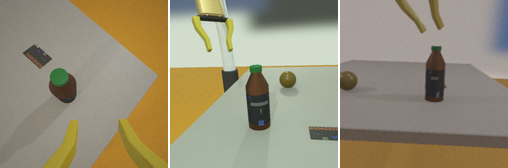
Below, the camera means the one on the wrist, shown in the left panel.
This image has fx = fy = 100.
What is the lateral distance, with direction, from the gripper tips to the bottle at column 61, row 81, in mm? Left by 56 mm.
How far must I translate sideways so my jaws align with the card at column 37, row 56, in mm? Left by 186 mm.
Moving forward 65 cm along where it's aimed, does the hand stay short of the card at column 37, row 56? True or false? False.
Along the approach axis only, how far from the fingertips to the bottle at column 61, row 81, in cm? Approximately 6.4 cm.
